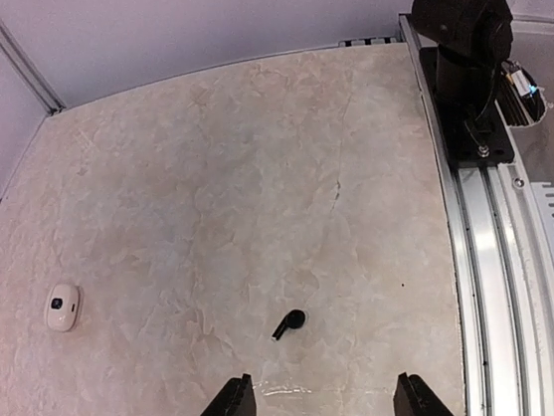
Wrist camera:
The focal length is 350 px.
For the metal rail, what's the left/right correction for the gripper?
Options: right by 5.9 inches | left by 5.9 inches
right by 5.9 inches
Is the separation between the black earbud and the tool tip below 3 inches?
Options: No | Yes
No
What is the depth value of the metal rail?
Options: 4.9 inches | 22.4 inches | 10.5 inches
10.5 inches
